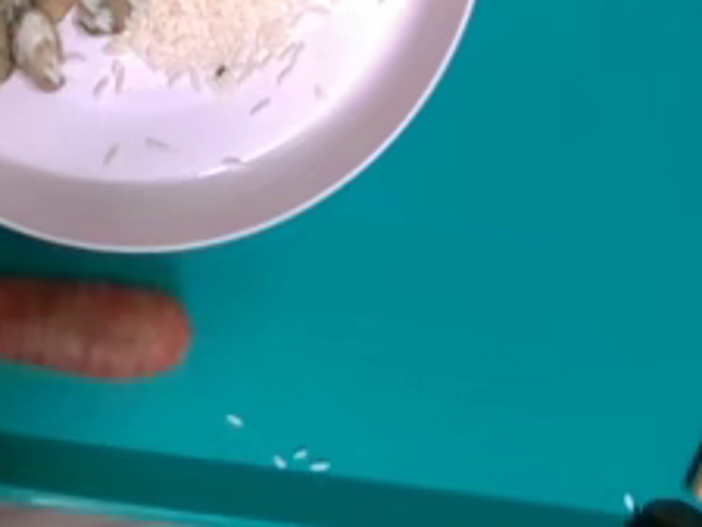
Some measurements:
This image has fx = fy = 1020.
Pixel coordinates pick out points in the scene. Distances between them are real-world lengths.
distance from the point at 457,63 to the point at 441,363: 9.4 cm.
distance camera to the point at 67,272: 28.9 cm.
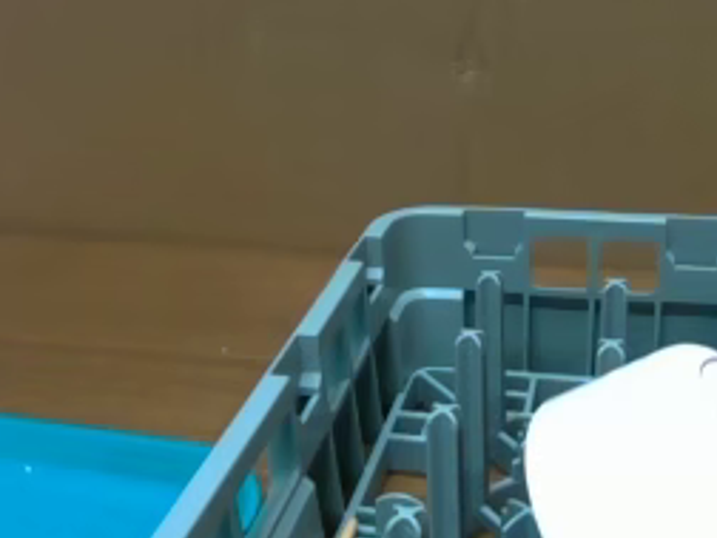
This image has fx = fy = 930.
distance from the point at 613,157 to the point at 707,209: 6.8 cm.
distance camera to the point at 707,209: 57.5 cm.
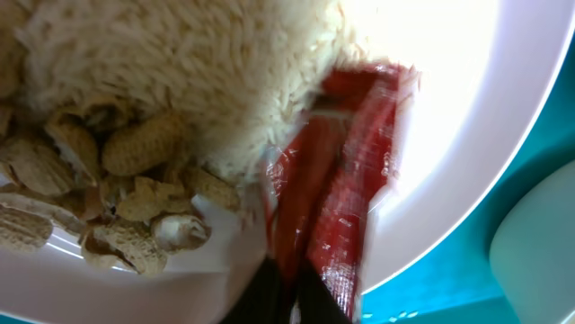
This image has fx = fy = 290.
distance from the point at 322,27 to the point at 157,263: 9.2 cm.
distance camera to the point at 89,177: 7.9 cm.
